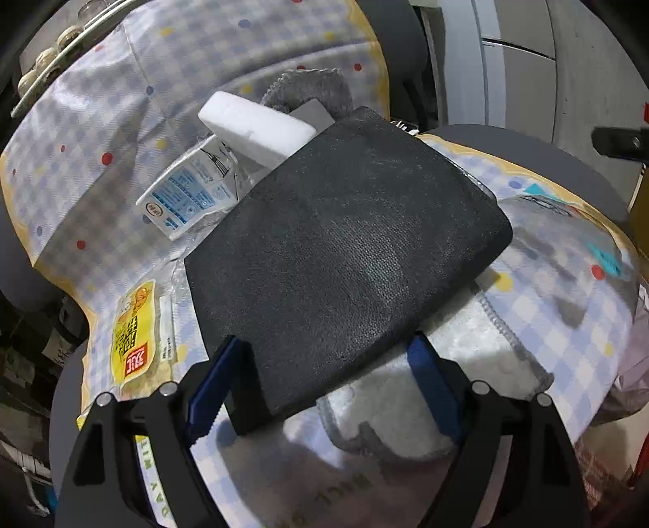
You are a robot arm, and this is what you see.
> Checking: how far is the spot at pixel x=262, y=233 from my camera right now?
about 13.2 centimeters
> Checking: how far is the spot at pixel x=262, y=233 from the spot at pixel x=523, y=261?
about 17.4 centimeters
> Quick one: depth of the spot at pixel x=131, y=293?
about 23.2 centimeters
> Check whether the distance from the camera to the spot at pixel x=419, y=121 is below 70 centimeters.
yep
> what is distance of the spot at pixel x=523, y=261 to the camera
about 13.4 centimeters
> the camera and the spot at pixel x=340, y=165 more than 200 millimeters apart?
nope
